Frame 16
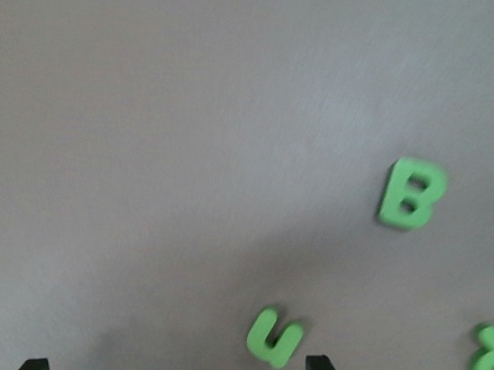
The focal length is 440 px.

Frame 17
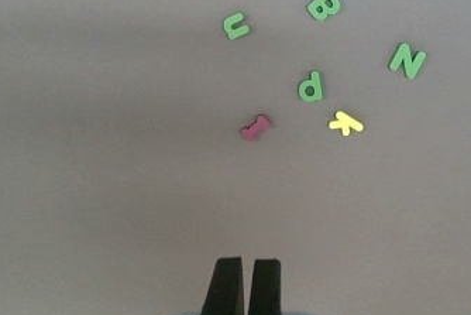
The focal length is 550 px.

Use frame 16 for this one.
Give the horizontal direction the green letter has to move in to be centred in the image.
Left.
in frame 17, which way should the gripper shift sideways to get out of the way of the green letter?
Left.
